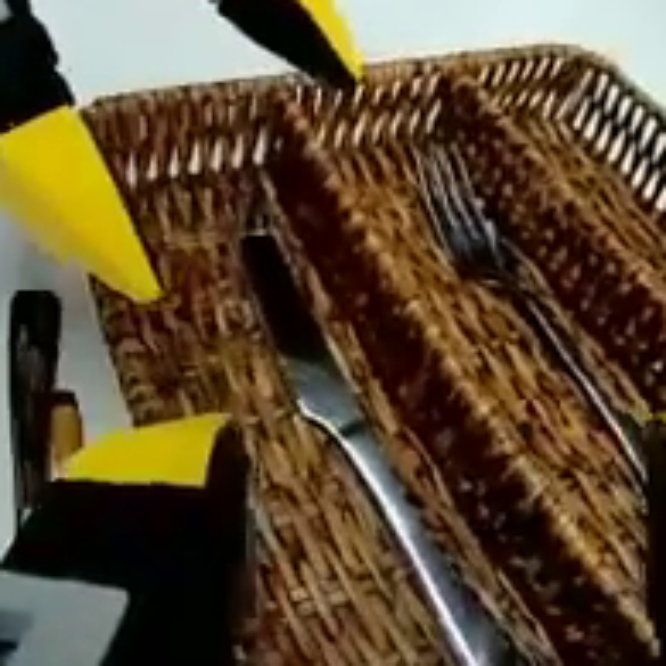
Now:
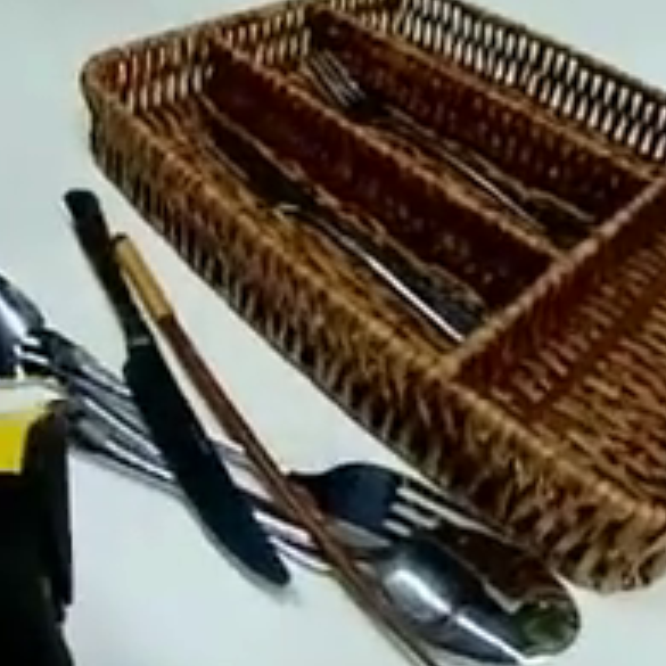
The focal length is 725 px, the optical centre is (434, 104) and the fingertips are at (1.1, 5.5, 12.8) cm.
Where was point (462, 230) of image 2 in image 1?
[549, 561]
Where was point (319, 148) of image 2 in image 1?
[385, 344]
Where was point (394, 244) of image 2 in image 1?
[456, 522]
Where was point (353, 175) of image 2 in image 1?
[422, 406]
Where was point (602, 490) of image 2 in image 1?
out of view
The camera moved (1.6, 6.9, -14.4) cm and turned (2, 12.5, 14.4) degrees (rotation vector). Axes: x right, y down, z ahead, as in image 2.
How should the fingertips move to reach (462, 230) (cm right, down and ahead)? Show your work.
Match in image 1: (549, 561)
Lens distortion: too large to triangulate
Estimated depth ≈ 30.8 cm
Right of the camera = (x - centre x) × depth / focal length = (462 - 434) × 30.8 / 725 = 1.2 cm
Down from the camera = (y - centre y) × depth / focal length = (230 - 104) × 30.8 / 725 = 5.4 cm
From the fingertips = (right, down, depth) - fingertips = (1.2, 5.4, 30.8) - (1.1, 5.5, 12.8) = (0.1, -0.1, 18.0) cm
If I closed now, would that point be between the fingertips? no
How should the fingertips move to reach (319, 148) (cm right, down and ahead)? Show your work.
Match in image 1: (385, 344)
Lens distortion: small
Corrected for the turn = (385, 344) rotated by (-2, -12.5, -14.4) degrees = (290, 405)
Shift in y = 405 - 148 = 257 px
Pixels from centre = 405 - 104 = 301 px
Depth = (focal length × move down - pixels from centre × move ahead) / shift = (725 × 6.9 - 301 × (-14.4)) / 257 = (5002.5 - (-4334.4)) / 257 = 9336.9 / 257 = 36.3 cm
Right of the camera = (x - centre x) × depth / focal length = (319 - 434) × 36.3 / 725 = -5.8 cm
Down from the camera = (y - centre y) × depth / focal length = (148 - 104) × 36.3 / 725 = 2.2 cm
From the fingertips = (right, down, depth) - fingertips = (-5.8, 2.2, 36.3) - (1.1, 5.5, 12.8) = (-6.9, -3.3, 23.5) cm
If I closed now, would that point be between the fingertips? no
